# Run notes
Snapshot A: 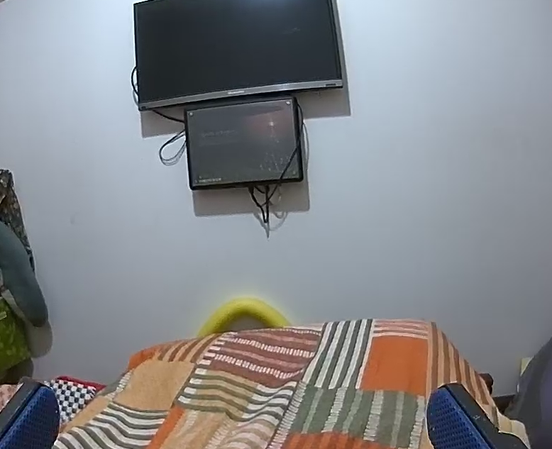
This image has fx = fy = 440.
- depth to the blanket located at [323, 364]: 0.77 m
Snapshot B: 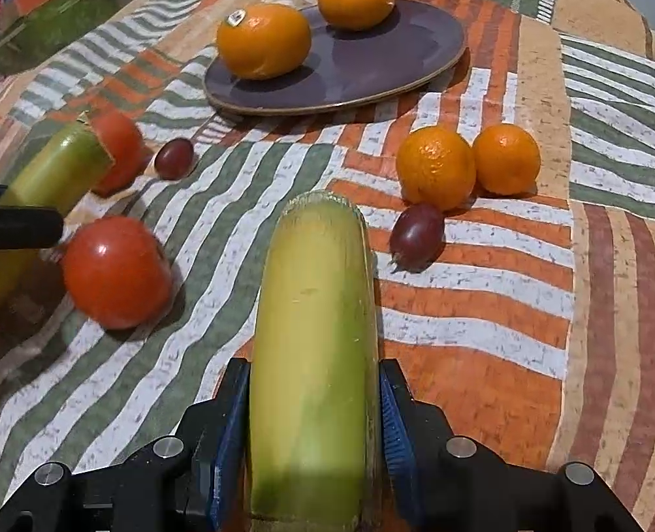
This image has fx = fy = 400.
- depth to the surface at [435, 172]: 0.16 m
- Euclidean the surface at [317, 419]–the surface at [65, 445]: 0.10 m
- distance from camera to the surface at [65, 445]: 0.11 m
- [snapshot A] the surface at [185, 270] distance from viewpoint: 1.59 m
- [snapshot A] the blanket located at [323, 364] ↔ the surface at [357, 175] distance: 0.87 m
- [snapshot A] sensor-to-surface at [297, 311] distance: 1.56 m
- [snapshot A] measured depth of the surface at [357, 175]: 1.50 m
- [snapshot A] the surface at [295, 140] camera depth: 1.43 m
